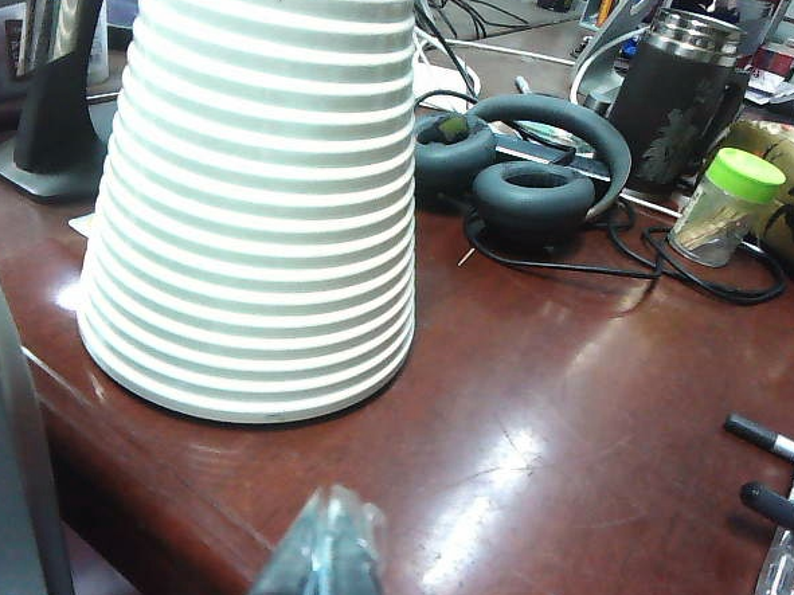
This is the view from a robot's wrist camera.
Relative to the gripper's current aim, how far over and up or down is the tall ribbed white cone? Give it in mm. No need to be exact. Format: JSON Count right and down as positive.
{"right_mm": -38, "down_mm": -24}
Would the tall ribbed white cone remain out ahead of the end effector after it moves 60 mm forward? Format: JSON
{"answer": true}
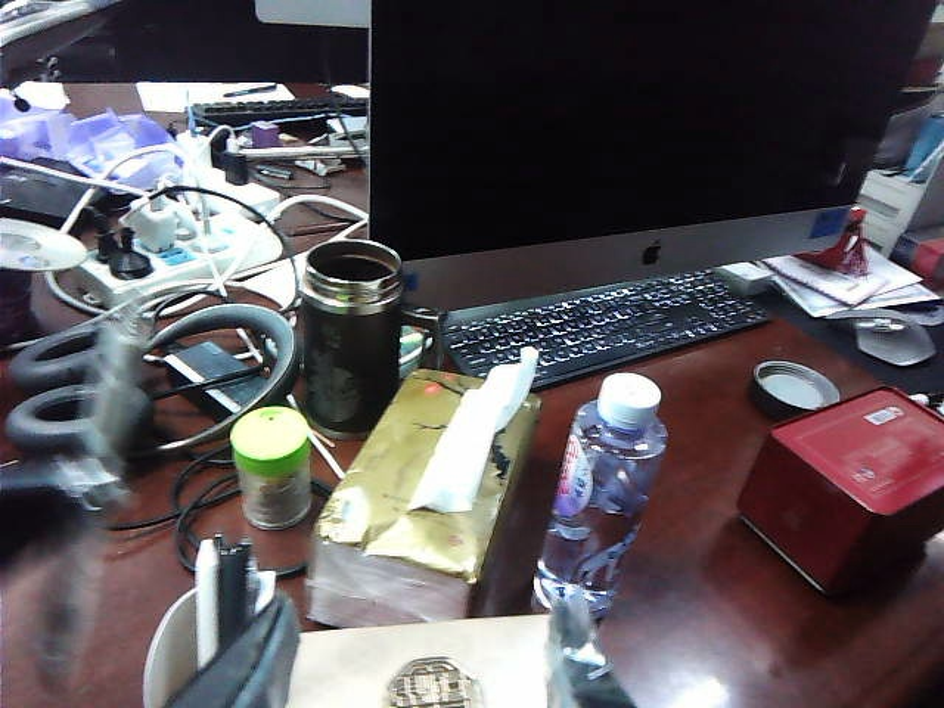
Relative to the gripper's current aim, how far over and up or down is the pen holder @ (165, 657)? Give it in mm. No need to be exact. Format: JSON Count right and down as positive.
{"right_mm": -136, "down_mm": 171}
Would the pen holder remain out ahead of the end effector after it moves 300 mm forward? Format: JSON
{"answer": false}
